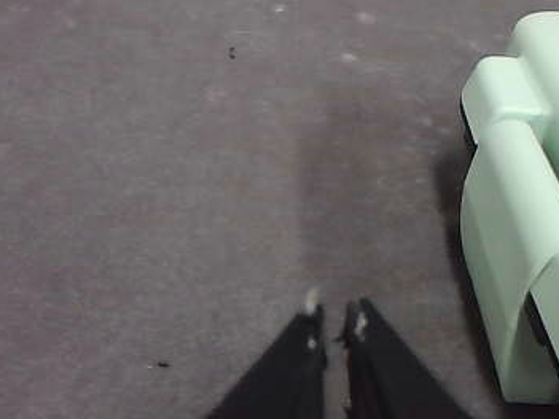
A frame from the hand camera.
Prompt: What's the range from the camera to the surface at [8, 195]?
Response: 32.4 cm

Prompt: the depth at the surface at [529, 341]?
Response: 23.2 cm

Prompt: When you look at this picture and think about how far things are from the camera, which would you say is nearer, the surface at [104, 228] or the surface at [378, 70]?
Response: the surface at [104, 228]

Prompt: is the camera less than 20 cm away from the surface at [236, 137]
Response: no

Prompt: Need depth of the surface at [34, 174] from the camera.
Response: 33.7 cm

